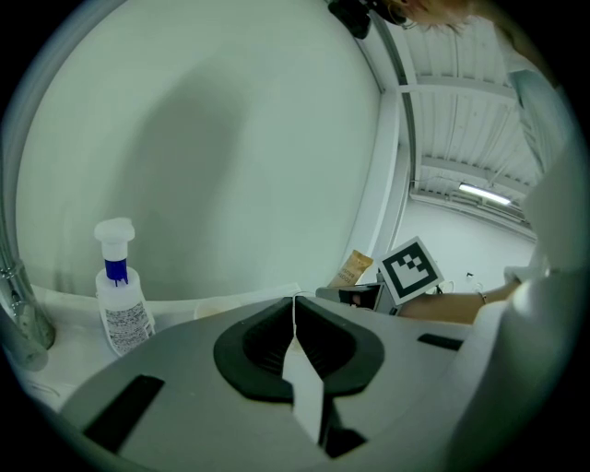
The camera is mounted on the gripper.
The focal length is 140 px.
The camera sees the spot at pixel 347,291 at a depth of 18.9 cm.
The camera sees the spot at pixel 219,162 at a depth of 29.0 cm.
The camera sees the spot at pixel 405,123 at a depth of 116.5 cm.
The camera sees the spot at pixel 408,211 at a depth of 279.0 cm.
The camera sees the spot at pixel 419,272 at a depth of 12.3 cm.
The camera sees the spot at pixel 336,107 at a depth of 51.5 cm.
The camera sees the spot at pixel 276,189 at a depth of 43.1 cm.
